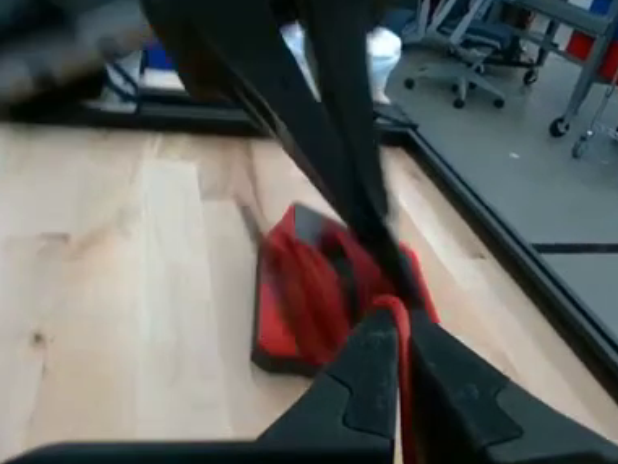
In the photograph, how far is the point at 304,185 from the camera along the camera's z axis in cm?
47.3

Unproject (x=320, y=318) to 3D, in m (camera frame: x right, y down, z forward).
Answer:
(0.007, 0.046, 0.277)

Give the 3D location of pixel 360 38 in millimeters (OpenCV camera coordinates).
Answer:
(14, -52, 141)

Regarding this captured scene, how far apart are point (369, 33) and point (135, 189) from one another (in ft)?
1.058

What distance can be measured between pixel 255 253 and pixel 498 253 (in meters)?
0.198

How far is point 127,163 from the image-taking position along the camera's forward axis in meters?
0.459

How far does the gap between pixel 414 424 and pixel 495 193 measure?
2370mm

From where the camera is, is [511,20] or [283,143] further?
[511,20]

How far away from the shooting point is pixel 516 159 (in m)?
2.677

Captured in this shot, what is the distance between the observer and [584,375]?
12.57 inches

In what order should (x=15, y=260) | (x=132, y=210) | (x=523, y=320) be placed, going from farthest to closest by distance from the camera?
(x=132, y=210), (x=523, y=320), (x=15, y=260)

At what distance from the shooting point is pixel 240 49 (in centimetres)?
13.8

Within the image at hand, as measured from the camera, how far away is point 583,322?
1.101 ft

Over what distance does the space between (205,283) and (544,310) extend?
238mm

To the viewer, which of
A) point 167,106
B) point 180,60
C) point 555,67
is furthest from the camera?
point 555,67

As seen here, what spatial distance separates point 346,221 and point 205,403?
16.5cm

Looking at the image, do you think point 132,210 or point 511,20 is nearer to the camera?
point 132,210

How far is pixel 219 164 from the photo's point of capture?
48.3cm

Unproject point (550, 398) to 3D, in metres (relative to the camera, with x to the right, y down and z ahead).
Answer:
(0.144, 0.099, 0.300)

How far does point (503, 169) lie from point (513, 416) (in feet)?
8.788

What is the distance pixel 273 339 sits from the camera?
0.283 m

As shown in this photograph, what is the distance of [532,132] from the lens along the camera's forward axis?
3100 millimetres

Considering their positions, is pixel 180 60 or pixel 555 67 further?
pixel 555 67
